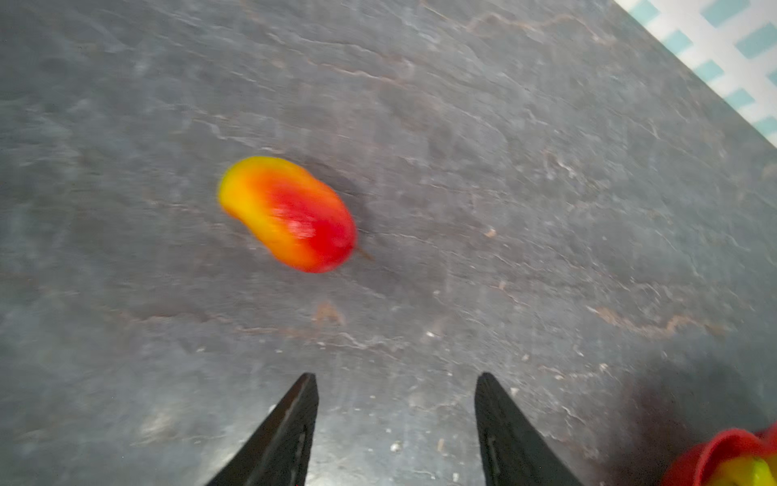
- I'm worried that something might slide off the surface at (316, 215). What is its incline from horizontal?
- About 14°.
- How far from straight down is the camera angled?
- About 17°.
